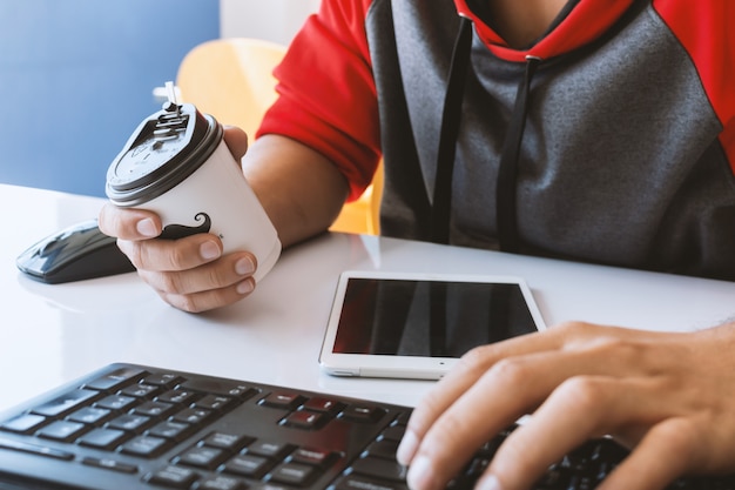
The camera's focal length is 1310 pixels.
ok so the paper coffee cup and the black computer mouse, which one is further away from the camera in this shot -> Of the pair the paper coffee cup and the black computer mouse, the one farther out is the black computer mouse.
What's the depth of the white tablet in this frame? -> The estimated depth of the white tablet from the camera is 812 millimeters.
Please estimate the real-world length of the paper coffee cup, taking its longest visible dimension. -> Taking its longest dimension, the paper coffee cup measures about 115 millimeters.
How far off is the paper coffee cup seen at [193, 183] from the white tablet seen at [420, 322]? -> The distance of the white tablet seen at [420, 322] from the paper coffee cup seen at [193, 183] is about 164 millimeters.
